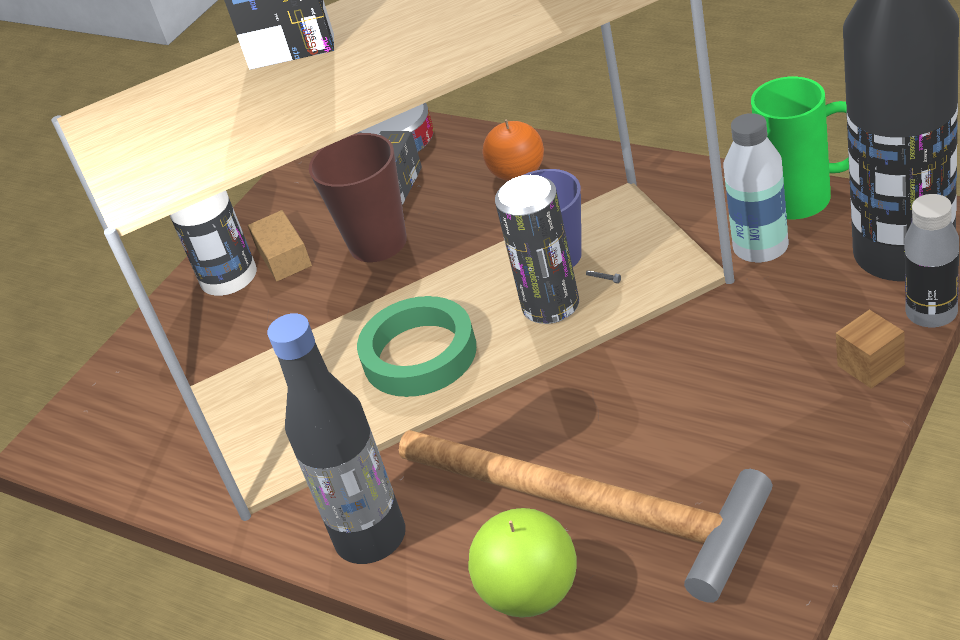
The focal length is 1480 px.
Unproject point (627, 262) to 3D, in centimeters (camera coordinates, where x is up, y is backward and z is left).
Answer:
(5.3, -136.4, -13.6)

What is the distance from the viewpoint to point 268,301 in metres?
1.44

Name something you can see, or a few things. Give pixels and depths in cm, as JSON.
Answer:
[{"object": "mug", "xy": [800, 140], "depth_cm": 131.3}]

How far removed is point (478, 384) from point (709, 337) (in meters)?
0.20

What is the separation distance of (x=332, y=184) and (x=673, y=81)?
5.124 ft

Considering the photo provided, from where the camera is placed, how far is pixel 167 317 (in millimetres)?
1455

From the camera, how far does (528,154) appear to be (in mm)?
1467

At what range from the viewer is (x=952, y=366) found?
214.5 cm

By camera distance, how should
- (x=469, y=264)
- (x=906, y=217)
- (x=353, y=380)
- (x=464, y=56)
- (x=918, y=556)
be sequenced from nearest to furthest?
(x=464, y=56) < (x=906, y=217) < (x=353, y=380) < (x=469, y=264) < (x=918, y=556)

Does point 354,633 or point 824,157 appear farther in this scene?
point 354,633

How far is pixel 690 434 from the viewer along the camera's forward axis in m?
1.20

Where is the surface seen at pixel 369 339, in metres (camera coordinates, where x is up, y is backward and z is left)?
(-0.017, -1.321, 0.099)

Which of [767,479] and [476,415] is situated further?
[476,415]

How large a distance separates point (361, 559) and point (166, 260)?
1.66 metres

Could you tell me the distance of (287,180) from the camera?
1.59 m

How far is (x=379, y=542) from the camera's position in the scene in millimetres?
1160

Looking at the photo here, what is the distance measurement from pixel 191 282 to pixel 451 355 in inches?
13.54

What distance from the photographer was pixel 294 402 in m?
1.07
